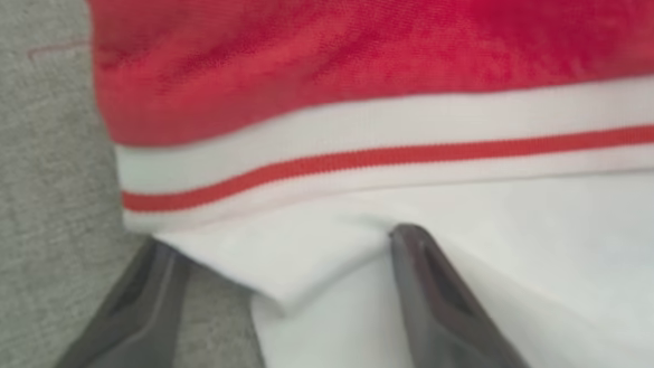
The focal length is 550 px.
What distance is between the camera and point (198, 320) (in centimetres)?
9.3

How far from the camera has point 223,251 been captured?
9.4 cm

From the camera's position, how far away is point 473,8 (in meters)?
0.113

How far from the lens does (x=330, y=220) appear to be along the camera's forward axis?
0.332ft

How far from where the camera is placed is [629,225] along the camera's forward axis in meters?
0.103

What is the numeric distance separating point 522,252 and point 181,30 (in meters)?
0.071

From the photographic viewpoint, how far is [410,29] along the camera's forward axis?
10.9cm

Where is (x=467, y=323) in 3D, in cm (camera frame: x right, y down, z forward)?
(2.1, 2.0, 7.9)

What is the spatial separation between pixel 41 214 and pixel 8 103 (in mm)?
30

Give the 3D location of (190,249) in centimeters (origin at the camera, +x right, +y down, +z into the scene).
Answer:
(-2.3, 1.1, 9.3)

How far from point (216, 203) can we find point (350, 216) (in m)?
0.025

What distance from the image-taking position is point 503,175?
0.108 m

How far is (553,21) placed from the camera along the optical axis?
0.110 meters

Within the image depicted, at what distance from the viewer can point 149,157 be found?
92mm

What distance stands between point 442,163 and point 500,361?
1.75 inches

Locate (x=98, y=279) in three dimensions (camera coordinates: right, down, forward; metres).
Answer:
(-0.039, 0.016, 0.093)

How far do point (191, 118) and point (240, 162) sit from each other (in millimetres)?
13

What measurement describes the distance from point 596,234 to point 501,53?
0.040 m
